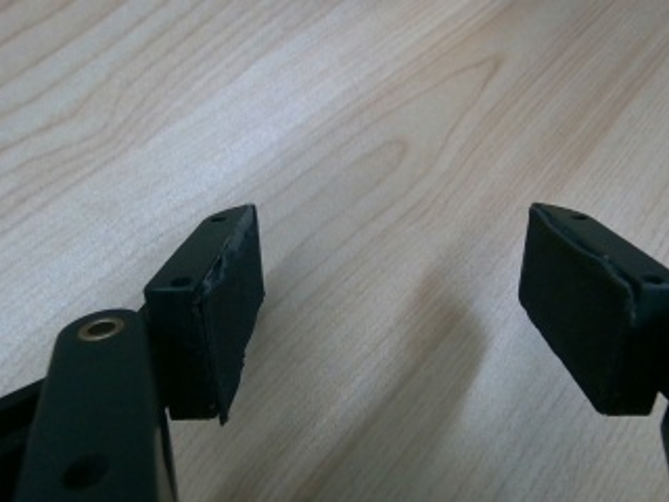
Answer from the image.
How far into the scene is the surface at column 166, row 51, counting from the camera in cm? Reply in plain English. The camera is 13.3 cm from the surface at column 166, row 51.
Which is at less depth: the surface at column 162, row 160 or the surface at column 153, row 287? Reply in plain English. The surface at column 153, row 287 is nearer the lens.
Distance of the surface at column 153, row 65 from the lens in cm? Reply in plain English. Looks like 13.0 cm.
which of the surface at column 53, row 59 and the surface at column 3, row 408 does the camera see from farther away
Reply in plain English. The surface at column 53, row 59 is deeper.
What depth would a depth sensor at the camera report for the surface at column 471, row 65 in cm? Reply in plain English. Roughly 14.4 cm.
